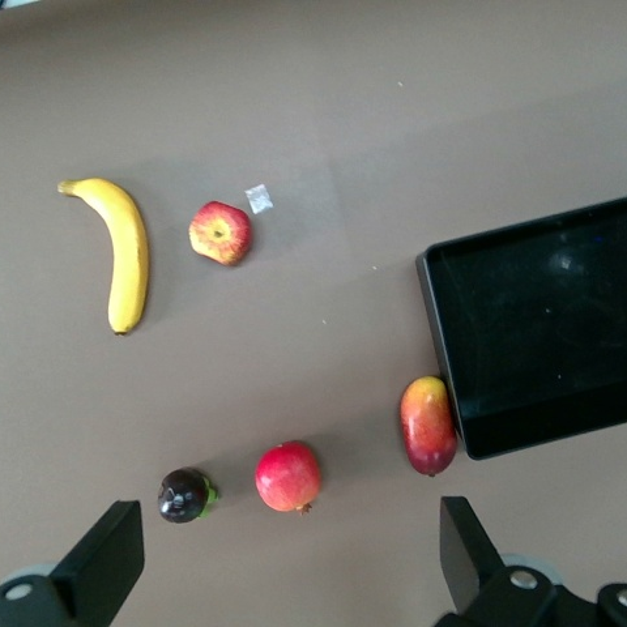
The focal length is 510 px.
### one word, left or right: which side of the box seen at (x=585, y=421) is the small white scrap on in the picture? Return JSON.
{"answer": "left"}

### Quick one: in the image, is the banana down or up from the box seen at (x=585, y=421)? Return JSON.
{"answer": "up"}

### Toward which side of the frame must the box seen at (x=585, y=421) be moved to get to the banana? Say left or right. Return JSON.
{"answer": "left"}

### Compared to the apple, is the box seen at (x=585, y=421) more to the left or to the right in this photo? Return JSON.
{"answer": "right"}

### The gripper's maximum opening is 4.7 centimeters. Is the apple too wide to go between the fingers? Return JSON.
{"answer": true}

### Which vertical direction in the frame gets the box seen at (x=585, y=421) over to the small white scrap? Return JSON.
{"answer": "up"}

